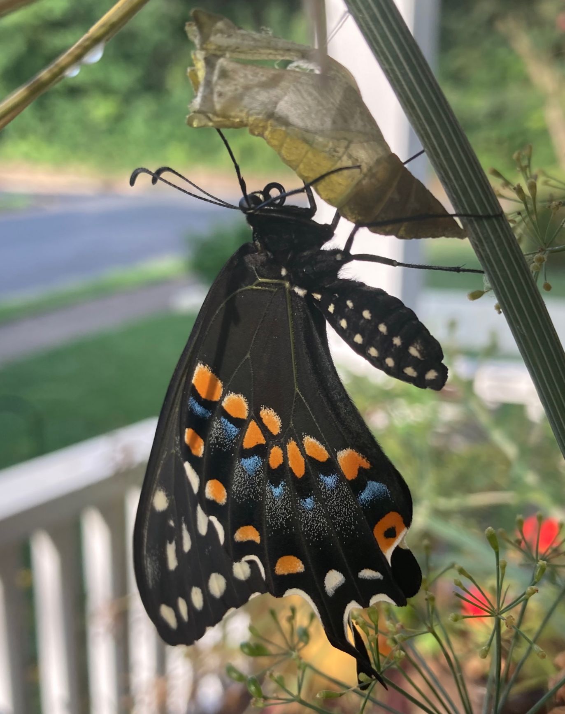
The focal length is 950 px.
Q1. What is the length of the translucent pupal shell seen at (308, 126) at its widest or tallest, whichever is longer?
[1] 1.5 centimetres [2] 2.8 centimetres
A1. 2

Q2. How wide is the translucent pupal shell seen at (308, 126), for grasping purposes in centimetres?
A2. 0.9 centimetres

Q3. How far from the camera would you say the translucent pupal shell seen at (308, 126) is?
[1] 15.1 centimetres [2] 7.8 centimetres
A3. 2

